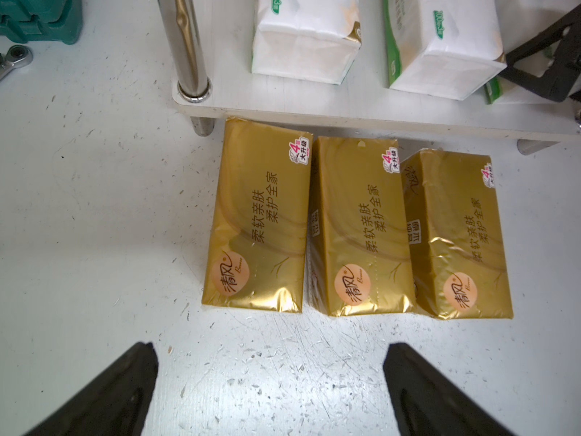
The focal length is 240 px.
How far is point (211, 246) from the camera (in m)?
0.198
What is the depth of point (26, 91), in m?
0.266
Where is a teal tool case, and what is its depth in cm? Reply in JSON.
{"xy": [29, 20], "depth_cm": 24.8}
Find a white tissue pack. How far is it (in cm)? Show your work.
Pixel: (307, 41)
Opposite edges: (254, 36), (361, 43)
Size in the image = √((361 - 254)² + (43 - 36)²) = 107 px
Physical size ≈ 8.7 cm
Depth = focal length × physical size / size in the image = 240 × 8.7 / 107 = 19.5 cm
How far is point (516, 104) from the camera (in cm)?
28.1
